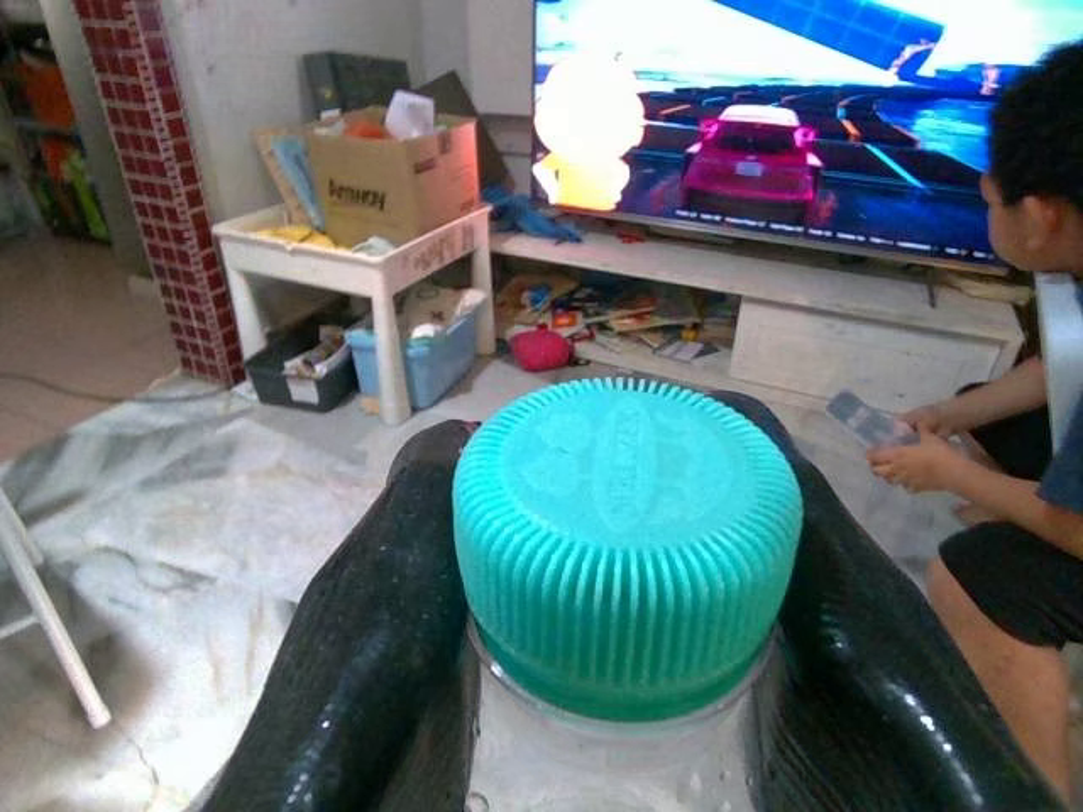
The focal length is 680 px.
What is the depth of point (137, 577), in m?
1.16
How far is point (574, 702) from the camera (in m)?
0.06
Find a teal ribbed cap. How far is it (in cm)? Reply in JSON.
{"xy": [630, 515], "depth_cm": 6.1}
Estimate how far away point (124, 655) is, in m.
1.03
